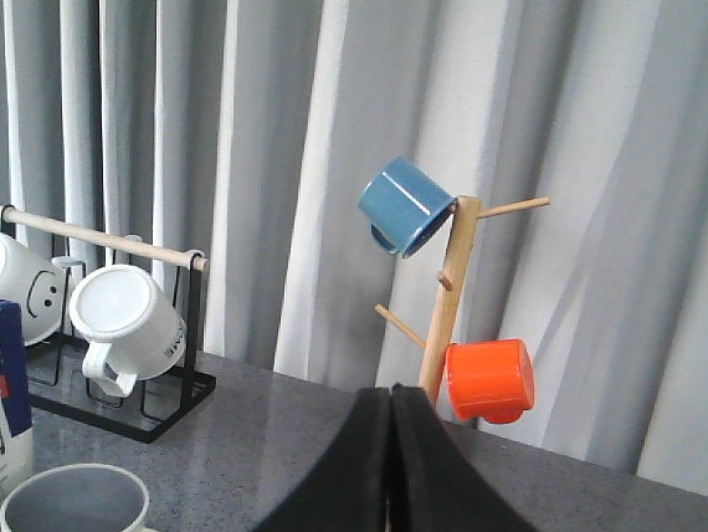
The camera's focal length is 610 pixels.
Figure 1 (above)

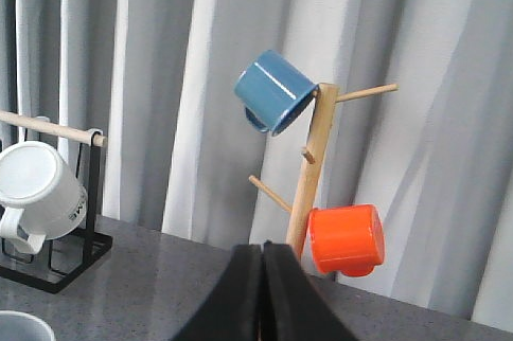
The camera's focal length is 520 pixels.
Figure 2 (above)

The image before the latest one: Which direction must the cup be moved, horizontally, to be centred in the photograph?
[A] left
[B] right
[B] right

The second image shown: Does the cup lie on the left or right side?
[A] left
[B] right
[A] left

